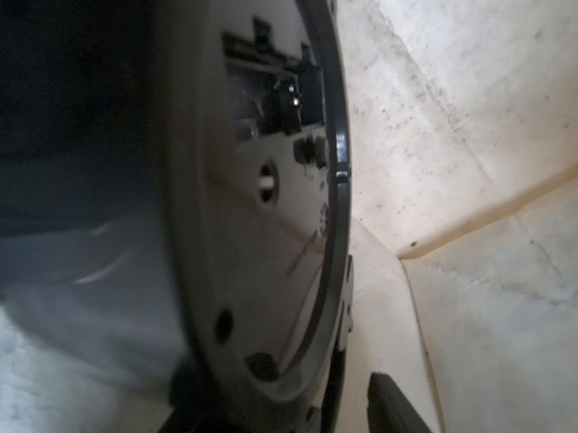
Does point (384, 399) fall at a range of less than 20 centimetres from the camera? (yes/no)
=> Yes
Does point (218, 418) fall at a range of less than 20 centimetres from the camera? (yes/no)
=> Yes
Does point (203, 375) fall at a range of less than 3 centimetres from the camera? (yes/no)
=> No
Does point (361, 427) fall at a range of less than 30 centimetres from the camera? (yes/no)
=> Yes
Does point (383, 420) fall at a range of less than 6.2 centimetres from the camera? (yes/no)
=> No
